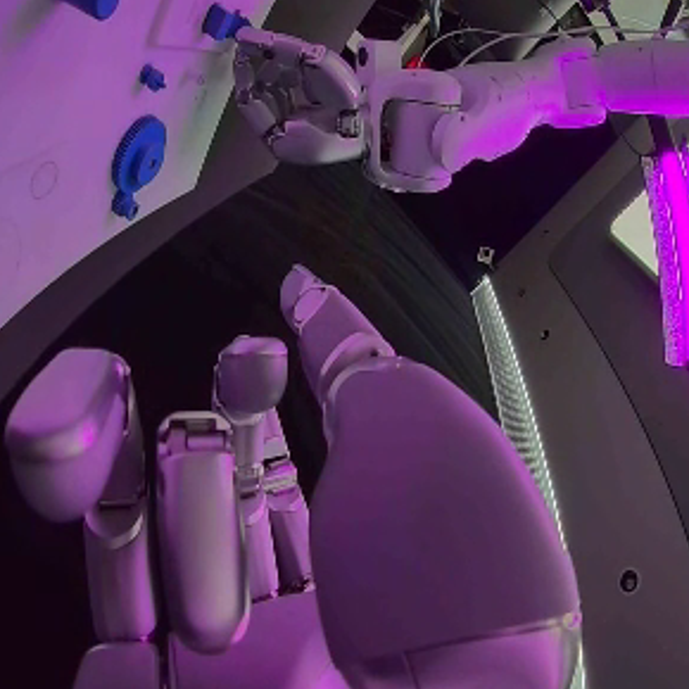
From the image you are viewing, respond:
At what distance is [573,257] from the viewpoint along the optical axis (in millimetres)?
2284

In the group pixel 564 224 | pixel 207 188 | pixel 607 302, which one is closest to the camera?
pixel 207 188

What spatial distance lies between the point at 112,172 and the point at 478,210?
3.222m

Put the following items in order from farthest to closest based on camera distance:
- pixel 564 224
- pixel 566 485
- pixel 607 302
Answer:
pixel 564 224, pixel 607 302, pixel 566 485

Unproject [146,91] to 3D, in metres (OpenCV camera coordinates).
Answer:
(-0.158, -0.173, 0.206)

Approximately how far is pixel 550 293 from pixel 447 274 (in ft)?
2.933

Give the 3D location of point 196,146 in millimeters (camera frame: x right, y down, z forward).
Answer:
(-178, -201, 346)

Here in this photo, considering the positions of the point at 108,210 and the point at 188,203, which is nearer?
the point at 108,210

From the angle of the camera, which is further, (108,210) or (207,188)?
(207,188)

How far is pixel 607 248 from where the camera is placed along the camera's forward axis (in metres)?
2.027

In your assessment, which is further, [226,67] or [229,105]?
[229,105]

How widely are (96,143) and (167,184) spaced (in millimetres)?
152

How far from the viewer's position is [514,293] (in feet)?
8.805

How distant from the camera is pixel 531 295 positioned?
2498mm

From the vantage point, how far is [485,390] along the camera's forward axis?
2.153 m

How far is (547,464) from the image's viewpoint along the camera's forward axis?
64.13 inches

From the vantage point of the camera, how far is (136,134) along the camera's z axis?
217mm

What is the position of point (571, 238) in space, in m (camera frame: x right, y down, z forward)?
(1.994, -0.808, 2.404)

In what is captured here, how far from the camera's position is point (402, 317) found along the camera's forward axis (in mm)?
1655

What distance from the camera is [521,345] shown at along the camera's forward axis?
231.4 cm

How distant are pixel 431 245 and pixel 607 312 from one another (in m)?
1.549

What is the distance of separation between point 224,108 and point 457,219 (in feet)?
9.760

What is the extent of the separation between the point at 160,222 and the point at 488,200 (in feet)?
10.284
